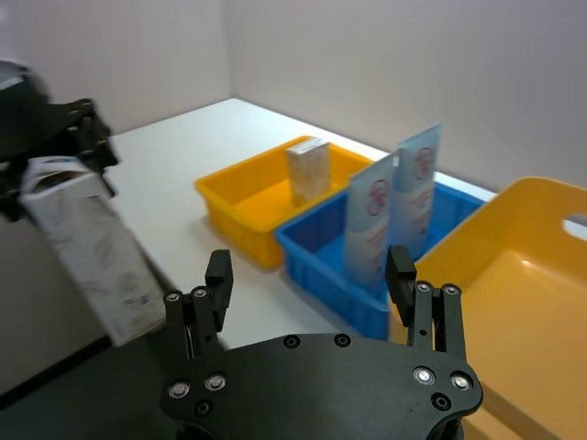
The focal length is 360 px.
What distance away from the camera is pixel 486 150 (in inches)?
23.58

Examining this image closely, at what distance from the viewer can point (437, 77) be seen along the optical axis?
0.600 metres

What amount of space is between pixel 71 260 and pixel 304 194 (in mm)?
418

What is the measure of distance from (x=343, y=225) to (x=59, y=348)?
95.2cm

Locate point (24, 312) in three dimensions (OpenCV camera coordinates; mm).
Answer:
(-681, 236, 896)

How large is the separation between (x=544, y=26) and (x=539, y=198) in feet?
0.769

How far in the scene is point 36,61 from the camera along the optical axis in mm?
716

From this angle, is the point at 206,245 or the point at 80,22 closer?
the point at 206,245

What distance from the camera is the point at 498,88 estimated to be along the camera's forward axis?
0.542 metres

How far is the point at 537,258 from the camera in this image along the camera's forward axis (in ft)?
1.511

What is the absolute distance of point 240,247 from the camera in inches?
21.06

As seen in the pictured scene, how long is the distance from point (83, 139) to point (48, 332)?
985 millimetres

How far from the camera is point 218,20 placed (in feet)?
3.033

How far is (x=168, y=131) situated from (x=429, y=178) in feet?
2.223

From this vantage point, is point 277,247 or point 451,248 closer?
point 451,248

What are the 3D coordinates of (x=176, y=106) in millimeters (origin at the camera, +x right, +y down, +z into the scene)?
(-316, -298, 957)

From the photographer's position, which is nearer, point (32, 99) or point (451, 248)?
point (32, 99)

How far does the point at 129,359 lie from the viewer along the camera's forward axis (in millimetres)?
1087

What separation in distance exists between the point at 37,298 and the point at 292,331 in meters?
0.808

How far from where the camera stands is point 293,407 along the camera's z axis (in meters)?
0.103

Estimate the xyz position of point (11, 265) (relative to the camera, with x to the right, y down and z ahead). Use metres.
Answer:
(-0.657, 0.109, 0.826)

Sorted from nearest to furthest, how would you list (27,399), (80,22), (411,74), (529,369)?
(529,369) → (411,74) → (80,22) → (27,399)

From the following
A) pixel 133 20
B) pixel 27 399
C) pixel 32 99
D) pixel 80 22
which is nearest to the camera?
pixel 32 99
